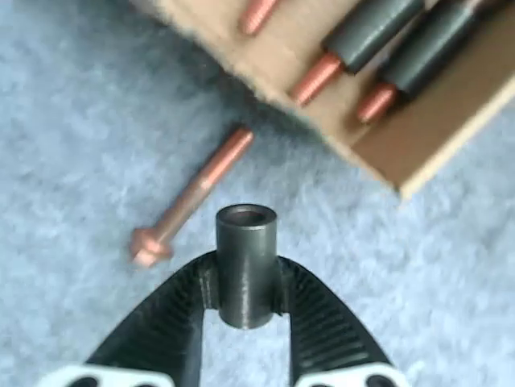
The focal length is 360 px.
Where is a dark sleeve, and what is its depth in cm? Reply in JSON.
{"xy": [247, 243], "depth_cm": 10.4}
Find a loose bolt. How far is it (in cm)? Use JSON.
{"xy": [194, 201], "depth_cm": 15.3}
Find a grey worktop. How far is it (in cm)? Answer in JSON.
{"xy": [73, 121], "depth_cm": 14.9}
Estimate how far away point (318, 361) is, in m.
0.08
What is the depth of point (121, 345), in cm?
8.1
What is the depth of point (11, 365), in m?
0.19
